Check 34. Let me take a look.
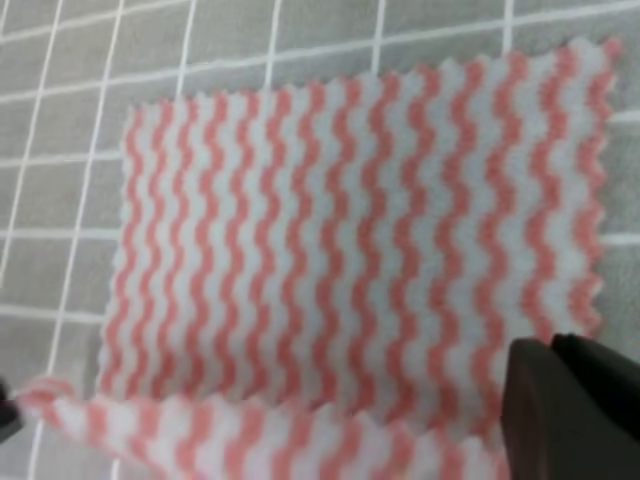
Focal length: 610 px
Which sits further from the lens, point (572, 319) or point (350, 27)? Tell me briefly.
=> point (350, 27)
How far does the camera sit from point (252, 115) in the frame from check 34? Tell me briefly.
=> It's roughly 25 centimeters from the lens.
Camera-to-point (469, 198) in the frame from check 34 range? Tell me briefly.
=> It's about 20 centimeters away.
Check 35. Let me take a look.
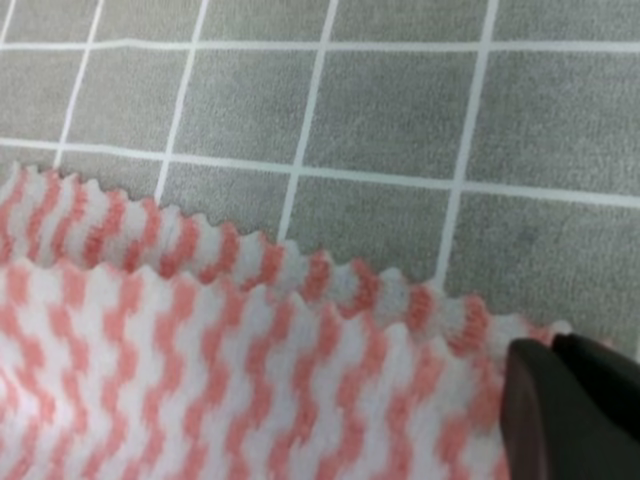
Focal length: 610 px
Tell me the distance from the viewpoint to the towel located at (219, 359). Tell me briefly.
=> Roughly 17 centimeters from the viewpoint.
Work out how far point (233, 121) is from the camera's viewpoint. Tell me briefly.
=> About 19 centimeters.
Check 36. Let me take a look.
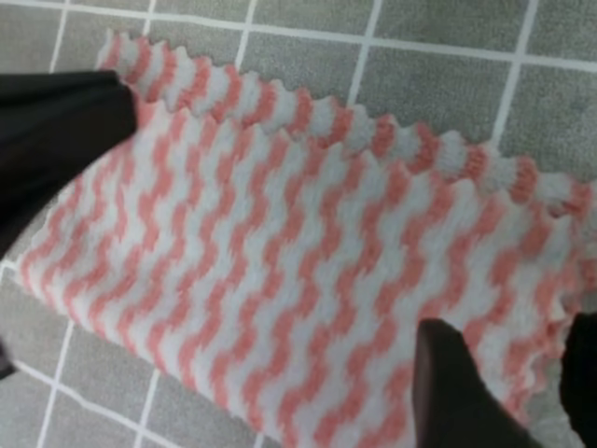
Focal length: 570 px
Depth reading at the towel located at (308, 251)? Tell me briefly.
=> About 19 centimeters from the camera.
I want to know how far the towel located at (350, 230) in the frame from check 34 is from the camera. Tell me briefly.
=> Approximately 22 centimeters.
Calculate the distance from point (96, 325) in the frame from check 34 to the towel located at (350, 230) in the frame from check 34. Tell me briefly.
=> I get 13 centimeters.
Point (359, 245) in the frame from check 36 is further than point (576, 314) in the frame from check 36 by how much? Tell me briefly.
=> Something like 3 centimeters.
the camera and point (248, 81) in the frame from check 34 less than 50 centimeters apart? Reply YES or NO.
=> YES
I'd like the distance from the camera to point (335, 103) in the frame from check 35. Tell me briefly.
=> I'd estimate 18 centimeters.
